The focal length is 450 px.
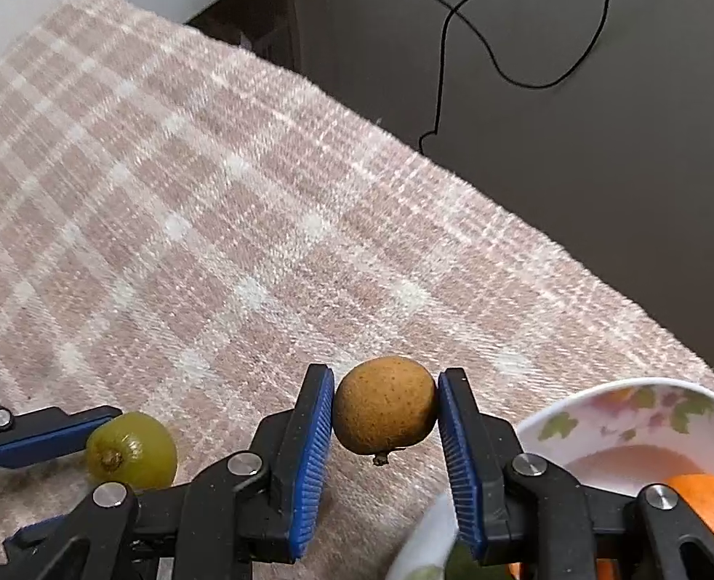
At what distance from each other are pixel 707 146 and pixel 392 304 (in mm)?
387

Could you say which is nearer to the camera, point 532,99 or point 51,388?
point 51,388

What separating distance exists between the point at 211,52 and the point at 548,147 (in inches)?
16.11

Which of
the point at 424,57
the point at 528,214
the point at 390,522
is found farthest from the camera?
the point at 528,214

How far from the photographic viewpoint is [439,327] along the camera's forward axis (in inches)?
6.80

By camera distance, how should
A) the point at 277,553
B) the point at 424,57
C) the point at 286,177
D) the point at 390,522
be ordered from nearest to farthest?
the point at 277,553, the point at 390,522, the point at 286,177, the point at 424,57

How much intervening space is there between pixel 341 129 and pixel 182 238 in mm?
89

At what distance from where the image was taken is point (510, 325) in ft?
0.566

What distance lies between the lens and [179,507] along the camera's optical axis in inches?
2.83

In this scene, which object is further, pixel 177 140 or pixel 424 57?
pixel 424 57

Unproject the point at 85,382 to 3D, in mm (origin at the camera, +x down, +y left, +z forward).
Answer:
(41, 116, 164)

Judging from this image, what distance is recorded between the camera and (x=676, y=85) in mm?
301

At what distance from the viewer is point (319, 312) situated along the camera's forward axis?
174mm

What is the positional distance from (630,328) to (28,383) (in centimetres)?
27.4

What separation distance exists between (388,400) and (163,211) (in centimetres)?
13.8

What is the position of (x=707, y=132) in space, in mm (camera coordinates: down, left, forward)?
(-147, -335, 312)

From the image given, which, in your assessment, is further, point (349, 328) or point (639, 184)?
point (639, 184)

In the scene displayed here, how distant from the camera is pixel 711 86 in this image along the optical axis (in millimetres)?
273

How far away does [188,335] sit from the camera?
0.171m

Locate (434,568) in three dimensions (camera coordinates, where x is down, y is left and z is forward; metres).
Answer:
(0.088, -0.023, 0.121)

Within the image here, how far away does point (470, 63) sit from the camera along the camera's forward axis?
0.444 metres

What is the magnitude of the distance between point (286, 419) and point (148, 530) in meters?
0.041

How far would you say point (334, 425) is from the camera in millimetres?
118
